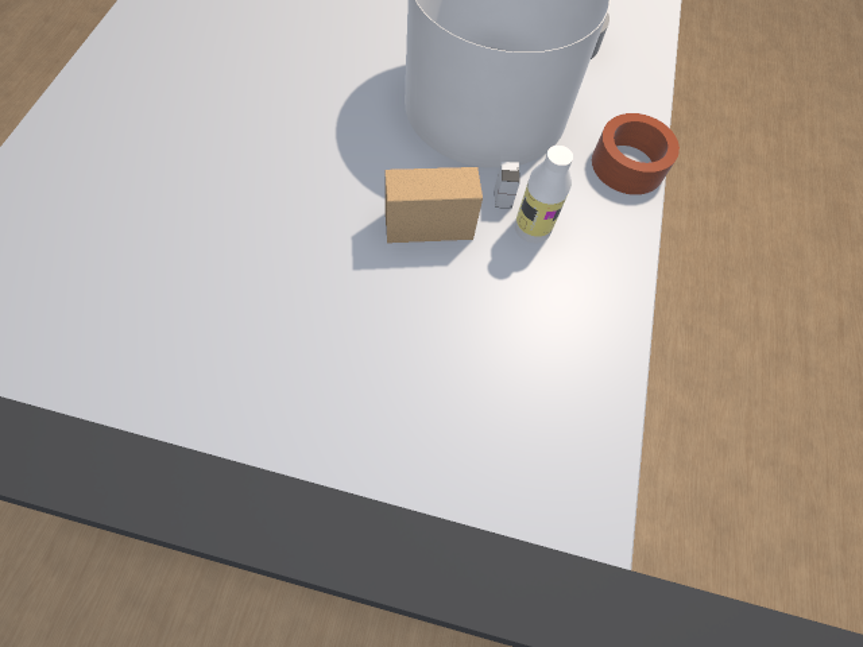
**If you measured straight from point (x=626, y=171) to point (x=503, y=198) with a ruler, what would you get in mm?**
173mm

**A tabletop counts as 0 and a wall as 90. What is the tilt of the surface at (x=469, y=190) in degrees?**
1 deg

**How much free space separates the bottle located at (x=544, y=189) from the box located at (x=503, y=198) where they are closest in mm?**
14mm

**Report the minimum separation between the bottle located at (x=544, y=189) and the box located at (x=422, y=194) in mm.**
58mm

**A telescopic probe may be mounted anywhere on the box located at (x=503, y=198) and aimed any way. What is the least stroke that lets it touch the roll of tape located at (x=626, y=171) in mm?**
131mm

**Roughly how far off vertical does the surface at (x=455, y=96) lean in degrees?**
0 deg

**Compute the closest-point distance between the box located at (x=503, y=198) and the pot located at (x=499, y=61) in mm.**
37mm

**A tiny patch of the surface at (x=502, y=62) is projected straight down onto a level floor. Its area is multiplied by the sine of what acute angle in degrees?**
0 deg

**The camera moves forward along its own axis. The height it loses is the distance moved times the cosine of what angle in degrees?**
27 deg

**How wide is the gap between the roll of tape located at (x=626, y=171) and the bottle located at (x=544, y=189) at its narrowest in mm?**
111mm

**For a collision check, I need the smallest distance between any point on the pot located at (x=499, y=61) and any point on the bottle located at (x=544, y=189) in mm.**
81mm

